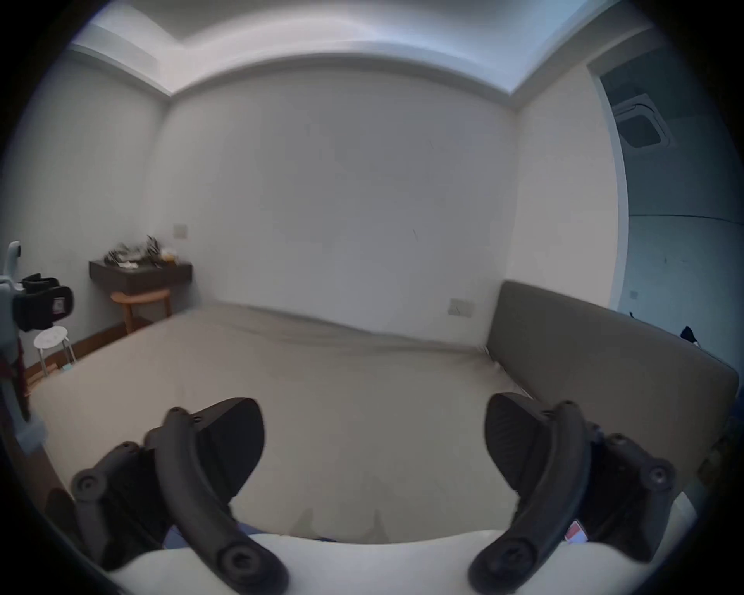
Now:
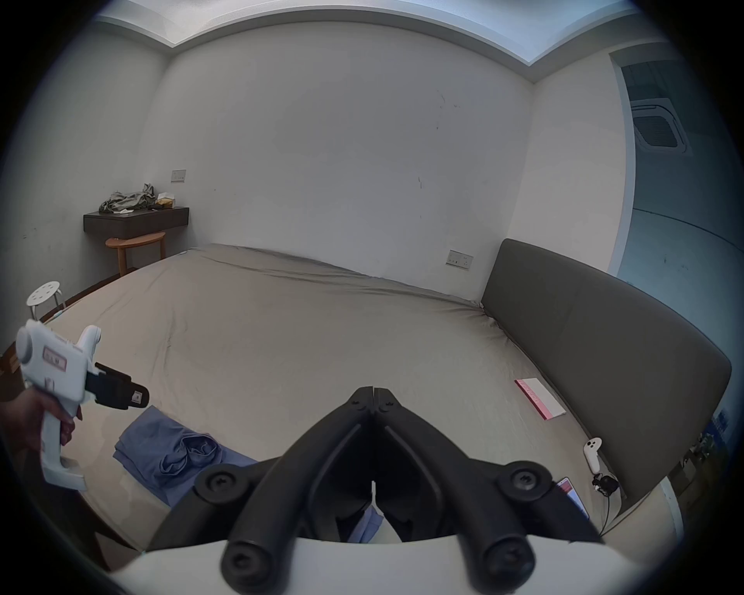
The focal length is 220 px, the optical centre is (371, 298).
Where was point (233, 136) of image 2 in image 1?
[231, 195]
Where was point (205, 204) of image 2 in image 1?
[208, 261]
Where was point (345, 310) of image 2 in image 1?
[348, 374]
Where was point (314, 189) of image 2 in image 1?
[312, 248]
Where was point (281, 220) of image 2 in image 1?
[283, 279]
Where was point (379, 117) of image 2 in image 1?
[370, 171]
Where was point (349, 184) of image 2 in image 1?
[346, 242]
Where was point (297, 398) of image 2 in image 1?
[304, 470]
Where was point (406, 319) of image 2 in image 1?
[410, 378]
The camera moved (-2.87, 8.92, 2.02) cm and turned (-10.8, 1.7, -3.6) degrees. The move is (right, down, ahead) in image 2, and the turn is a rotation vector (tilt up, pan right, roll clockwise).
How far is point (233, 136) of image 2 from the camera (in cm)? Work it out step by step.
Match in image 1: (231, 195)
Lens distortion: too large to triangulate
Depth ≈ 102.9 cm
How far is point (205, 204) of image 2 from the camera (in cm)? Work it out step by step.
Match in image 1: (208, 261)
Lens distortion: too large to triangulate
Depth ≈ 120.6 cm
